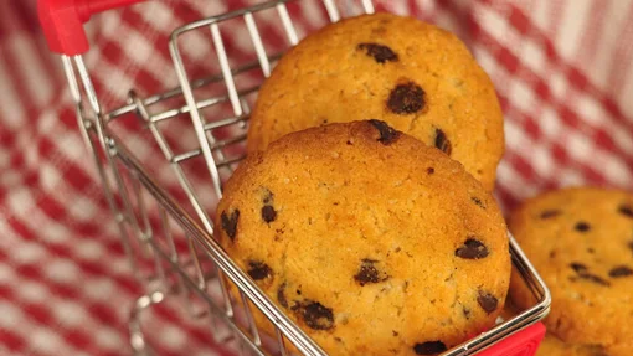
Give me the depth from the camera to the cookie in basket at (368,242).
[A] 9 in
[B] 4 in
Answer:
[A] 9 in
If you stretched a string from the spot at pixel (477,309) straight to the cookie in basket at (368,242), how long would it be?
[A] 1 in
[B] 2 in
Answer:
[A] 1 in
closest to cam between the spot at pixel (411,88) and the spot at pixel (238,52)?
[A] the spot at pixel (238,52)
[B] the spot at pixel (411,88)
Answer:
[B] the spot at pixel (411,88)
